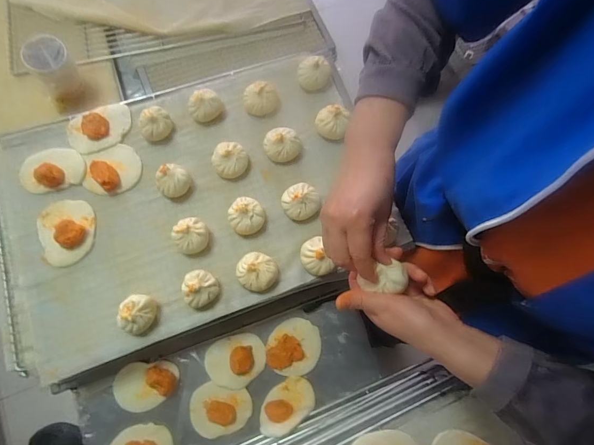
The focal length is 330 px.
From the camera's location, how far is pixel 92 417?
0.504 m

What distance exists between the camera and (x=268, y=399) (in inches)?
21.28

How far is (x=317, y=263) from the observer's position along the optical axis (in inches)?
19.58

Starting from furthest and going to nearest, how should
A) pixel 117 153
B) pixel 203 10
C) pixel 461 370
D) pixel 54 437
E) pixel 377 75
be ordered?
1. pixel 54 437
2. pixel 203 10
3. pixel 117 153
4. pixel 377 75
5. pixel 461 370

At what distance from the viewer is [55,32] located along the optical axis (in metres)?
0.671

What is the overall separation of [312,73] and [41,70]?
0.466m

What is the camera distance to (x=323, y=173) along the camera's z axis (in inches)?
22.14

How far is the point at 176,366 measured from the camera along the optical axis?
552 mm

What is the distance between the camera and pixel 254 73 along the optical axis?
2.035 ft

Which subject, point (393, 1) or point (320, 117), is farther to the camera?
point (320, 117)

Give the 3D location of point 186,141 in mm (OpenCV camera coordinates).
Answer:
(-194, -141, 569)

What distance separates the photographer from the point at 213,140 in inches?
22.88

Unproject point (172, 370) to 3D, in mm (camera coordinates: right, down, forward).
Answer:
(-214, 254, 546)

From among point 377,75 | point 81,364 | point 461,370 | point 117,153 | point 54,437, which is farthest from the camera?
point 54,437

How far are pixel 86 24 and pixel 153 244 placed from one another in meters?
0.513

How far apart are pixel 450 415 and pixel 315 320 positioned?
0.239m

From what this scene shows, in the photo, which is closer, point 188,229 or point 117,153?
point 188,229

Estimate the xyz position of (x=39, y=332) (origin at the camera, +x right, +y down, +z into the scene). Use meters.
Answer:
(-0.384, 0.164, 0.462)

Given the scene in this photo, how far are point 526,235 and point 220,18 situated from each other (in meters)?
0.685

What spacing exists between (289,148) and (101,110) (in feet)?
1.094

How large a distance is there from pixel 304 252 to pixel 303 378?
0.757 ft

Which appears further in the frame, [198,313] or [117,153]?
[117,153]

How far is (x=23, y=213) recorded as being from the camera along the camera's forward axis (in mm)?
500
